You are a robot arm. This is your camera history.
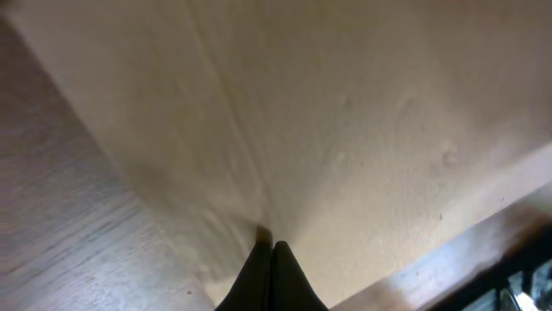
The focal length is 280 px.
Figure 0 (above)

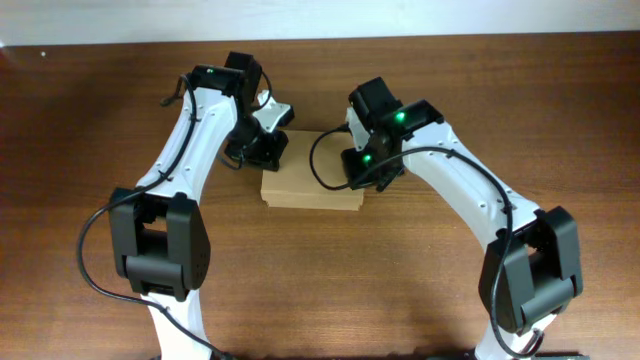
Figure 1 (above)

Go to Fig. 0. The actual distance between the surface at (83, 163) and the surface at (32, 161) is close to 24 millimeters.
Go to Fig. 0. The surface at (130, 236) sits 188 millimeters from the camera.
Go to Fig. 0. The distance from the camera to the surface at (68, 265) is 181 millimeters.
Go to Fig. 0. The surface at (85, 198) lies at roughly 169 millimeters from the camera.
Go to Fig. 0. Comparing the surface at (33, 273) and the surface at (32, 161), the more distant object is the surface at (33, 273).
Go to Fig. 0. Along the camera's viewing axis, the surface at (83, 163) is 161 millimeters out.
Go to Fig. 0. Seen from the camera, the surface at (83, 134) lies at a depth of 156 millimeters.
